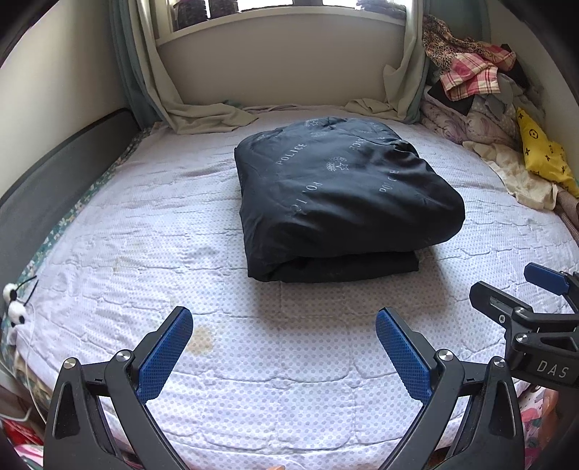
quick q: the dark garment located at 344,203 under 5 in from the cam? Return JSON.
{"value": false}
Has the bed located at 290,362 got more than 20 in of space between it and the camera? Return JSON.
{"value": false}
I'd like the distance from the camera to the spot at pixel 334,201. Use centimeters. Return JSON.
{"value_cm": 20.4}
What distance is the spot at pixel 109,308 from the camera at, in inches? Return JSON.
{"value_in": 9.5}
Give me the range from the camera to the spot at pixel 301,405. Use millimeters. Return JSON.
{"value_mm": 160}
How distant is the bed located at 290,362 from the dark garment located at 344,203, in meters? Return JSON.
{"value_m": 0.160}
